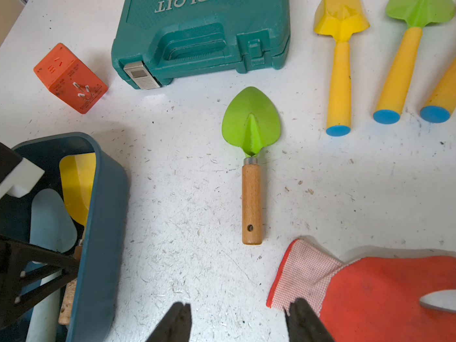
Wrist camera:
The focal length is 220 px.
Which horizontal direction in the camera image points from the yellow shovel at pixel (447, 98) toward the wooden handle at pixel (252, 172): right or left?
left

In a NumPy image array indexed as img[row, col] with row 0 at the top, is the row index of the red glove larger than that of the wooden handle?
yes

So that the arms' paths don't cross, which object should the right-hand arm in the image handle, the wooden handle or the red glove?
the red glove

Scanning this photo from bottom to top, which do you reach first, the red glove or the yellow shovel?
the red glove

